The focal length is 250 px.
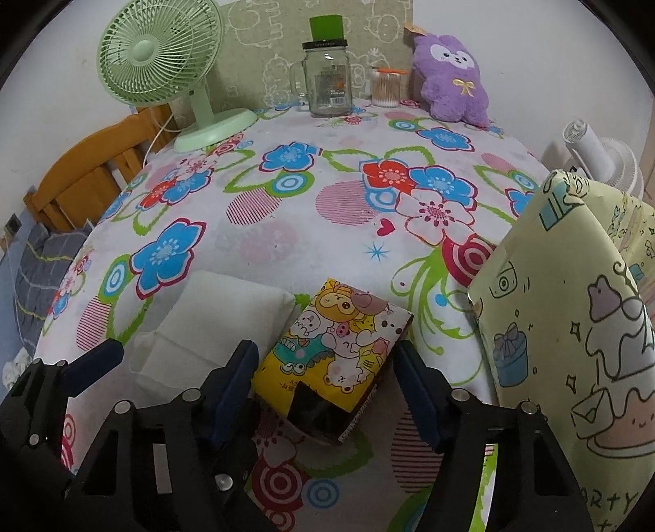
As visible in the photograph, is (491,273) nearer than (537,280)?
No

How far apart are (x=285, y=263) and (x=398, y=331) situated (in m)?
0.094

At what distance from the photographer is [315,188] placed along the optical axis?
22.4 centimetres

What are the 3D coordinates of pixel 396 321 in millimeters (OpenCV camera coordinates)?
(33, 19, 113)

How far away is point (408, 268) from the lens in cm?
16.0

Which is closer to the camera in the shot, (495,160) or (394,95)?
(495,160)

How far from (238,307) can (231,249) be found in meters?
0.076

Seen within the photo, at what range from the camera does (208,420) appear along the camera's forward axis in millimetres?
64

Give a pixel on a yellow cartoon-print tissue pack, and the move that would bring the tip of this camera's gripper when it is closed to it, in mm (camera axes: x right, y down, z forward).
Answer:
(336,340), offset (4, -10, -19)

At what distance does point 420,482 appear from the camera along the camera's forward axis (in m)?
0.086

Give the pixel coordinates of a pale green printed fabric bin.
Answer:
(573,327)

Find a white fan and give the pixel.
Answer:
(602, 160)

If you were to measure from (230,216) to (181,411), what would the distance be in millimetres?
185

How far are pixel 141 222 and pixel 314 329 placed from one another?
10.28 inches

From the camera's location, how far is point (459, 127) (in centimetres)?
31.7

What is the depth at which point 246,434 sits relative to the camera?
8.5 centimetres

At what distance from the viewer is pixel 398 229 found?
7.18 inches

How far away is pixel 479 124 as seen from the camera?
0.322 m

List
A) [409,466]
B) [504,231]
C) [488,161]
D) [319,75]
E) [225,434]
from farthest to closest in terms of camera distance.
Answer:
[319,75] > [488,161] > [504,231] > [409,466] > [225,434]

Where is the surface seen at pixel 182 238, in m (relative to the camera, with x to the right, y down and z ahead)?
(-0.132, -0.039, 0.204)
